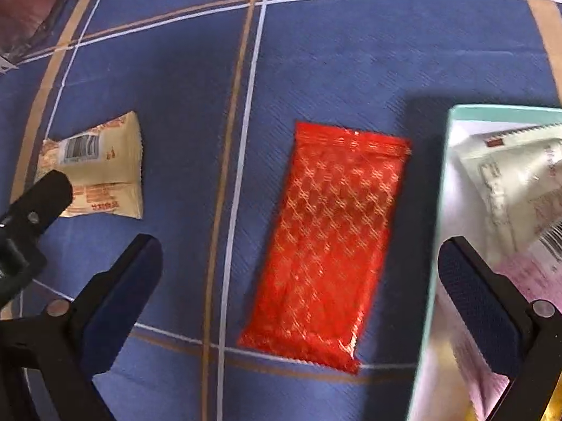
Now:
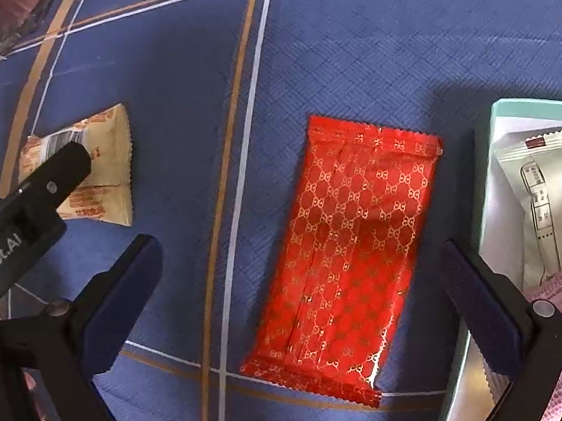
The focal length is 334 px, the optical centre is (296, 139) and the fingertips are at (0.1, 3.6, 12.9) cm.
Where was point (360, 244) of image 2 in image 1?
[339, 230]
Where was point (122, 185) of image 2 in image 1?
[134, 183]
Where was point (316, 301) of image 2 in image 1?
[302, 279]
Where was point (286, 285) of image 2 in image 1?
[277, 267]
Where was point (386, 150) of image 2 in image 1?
[361, 150]
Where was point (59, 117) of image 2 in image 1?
[72, 123]
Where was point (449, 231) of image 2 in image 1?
[417, 220]
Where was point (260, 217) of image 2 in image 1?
[255, 208]
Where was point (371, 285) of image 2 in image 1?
[348, 265]
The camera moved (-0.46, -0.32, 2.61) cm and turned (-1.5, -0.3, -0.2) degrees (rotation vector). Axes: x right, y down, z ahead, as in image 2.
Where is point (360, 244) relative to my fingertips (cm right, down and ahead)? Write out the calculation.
In image 1: (339, 230)
Lens distortion: too large to triangulate
Depth ≈ 12.5 cm
Right of the camera ≈ 2.5 cm
Down from the camera ≈ 4.2 cm
Offset = (right, down, depth) - fingertips = (2.5, 4.2, 12.5) - (0.1, 3.6, 12.9) = (2.4, 0.6, -0.4) cm
Between the fingers? maybe
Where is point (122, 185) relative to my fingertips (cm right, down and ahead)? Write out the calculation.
In image 1: (134, 183)
Lens distortion: too large to triangulate
Depth ≈ 15.8 cm
Right of the camera ≈ -9.2 cm
Down from the camera ≈ 2.5 cm
Offset = (right, down, depth) - fingertips = (-9.2, 2.5, 15.8) - (0.1, 3.6, 12.9) = (-9.3, -1.1, 2.9) cm
Between the fingers? no
